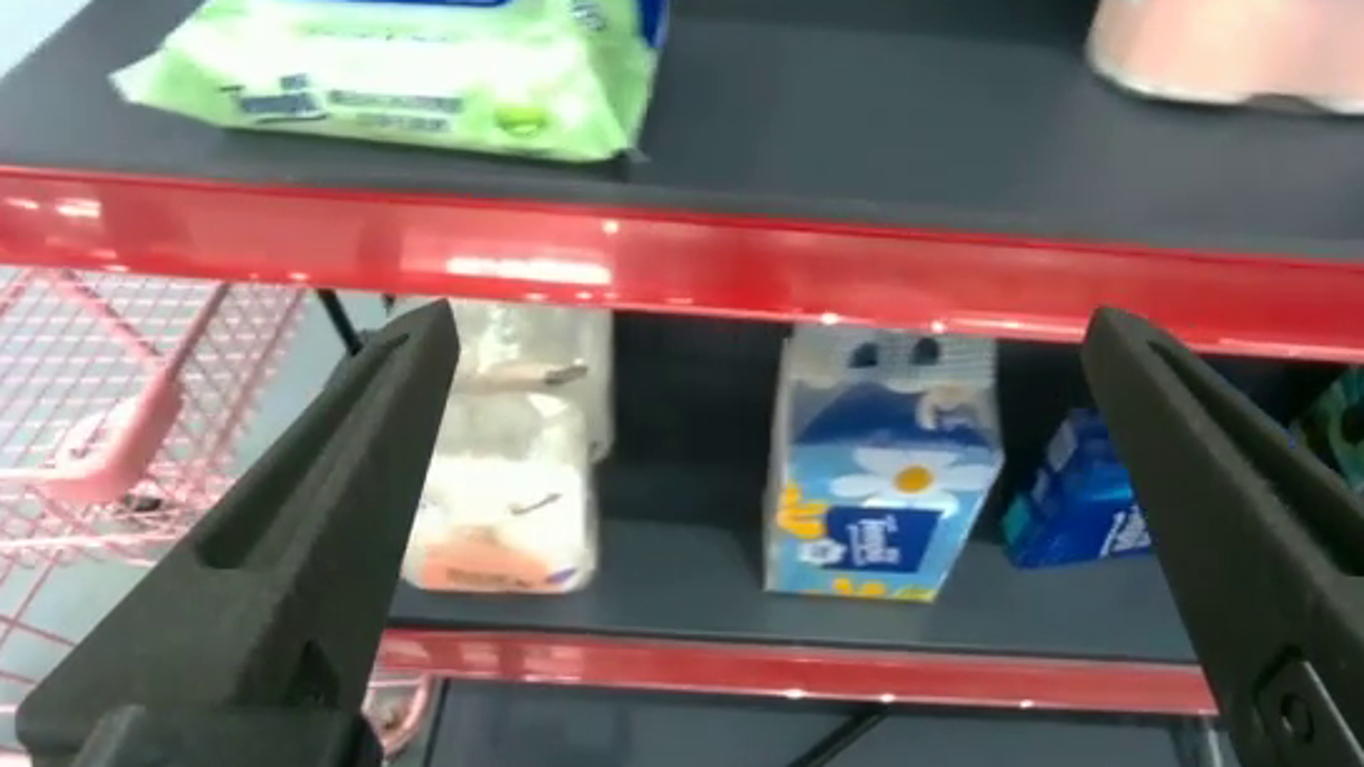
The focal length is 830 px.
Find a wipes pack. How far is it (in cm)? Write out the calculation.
Pixel: (409, 46)
Opposite edges: (193, 10), (657, 57)
Apparent size = sqrt((657 - 193)**2 + (57 - 10)**2) = 466 px
Actual size ~ 17.9 cm
Depth = focal length * actual size / apparent size = 830 * 17.9 / 466 = 31.9 cm
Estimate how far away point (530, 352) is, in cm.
61.8
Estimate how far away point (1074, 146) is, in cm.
34.9
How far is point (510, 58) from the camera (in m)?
0.294
